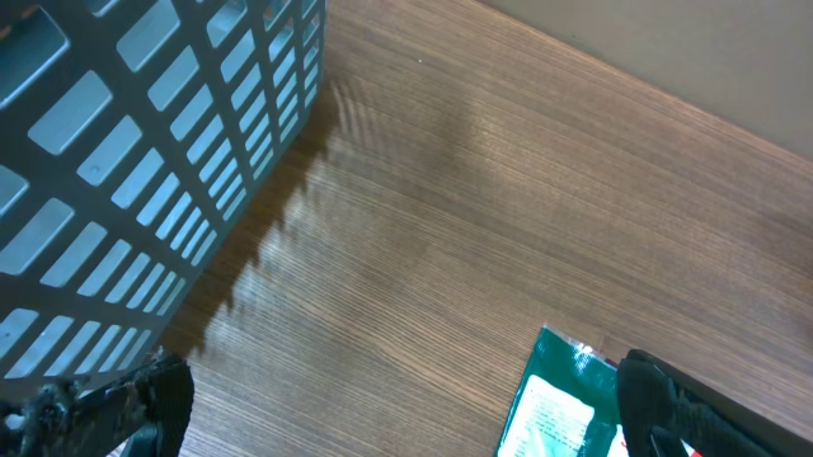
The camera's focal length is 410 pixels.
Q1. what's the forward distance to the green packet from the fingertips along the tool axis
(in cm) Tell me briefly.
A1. The green packet: 13.7 cm.

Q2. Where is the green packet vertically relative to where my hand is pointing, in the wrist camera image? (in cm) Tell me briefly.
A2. 18.8 cm down in the wrist view.

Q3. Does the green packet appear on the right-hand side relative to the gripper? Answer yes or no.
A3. yes

